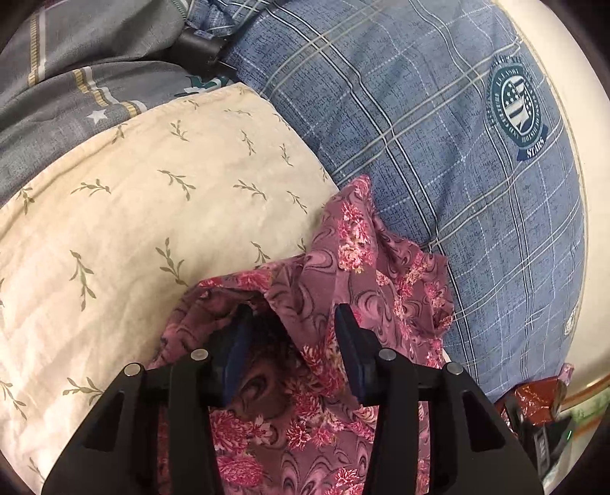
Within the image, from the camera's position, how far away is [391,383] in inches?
2.40

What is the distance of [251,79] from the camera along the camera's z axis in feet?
0.745

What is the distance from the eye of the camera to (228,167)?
157mm

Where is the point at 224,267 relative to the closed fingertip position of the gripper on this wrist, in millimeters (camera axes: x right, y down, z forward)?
(-41, -26, 0)

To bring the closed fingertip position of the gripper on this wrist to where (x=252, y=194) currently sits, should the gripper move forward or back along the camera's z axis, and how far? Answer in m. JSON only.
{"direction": "forward", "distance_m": 0.034}

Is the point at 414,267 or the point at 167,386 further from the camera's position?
the point at 414,267

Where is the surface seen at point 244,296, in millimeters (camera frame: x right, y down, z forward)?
(-26, 22, 113)

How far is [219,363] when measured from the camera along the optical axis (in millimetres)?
72

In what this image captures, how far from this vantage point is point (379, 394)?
64 millimetres

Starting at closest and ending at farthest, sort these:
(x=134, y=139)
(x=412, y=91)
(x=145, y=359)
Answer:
(x=145, y=359) < (x=134, y=139) < (x=412, y=91)

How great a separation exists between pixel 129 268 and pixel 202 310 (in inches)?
1.72

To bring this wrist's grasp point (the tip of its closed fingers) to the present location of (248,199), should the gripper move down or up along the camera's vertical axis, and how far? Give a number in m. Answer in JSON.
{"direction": "up", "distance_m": 0.072}

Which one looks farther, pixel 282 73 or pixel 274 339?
pixel 282 73

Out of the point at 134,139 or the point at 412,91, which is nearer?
the point at 134,139

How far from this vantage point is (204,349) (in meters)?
0.077

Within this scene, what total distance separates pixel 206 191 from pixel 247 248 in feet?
0.149

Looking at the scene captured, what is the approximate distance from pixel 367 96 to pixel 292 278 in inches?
8.92

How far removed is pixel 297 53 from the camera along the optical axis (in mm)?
202

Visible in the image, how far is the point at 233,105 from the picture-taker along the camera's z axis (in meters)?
0.186

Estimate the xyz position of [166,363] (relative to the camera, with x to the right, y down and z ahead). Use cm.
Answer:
(-5.6, 4.8, 8.2)

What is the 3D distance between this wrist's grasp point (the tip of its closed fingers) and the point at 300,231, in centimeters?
7.6

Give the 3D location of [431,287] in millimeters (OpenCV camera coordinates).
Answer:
(180, 47, 276)

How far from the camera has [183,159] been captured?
0.134 m

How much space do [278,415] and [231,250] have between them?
0.100 meters

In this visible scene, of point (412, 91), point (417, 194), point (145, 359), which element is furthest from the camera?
point (417, 194)

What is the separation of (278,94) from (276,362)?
0.276 metres

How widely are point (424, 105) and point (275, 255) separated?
0.242m
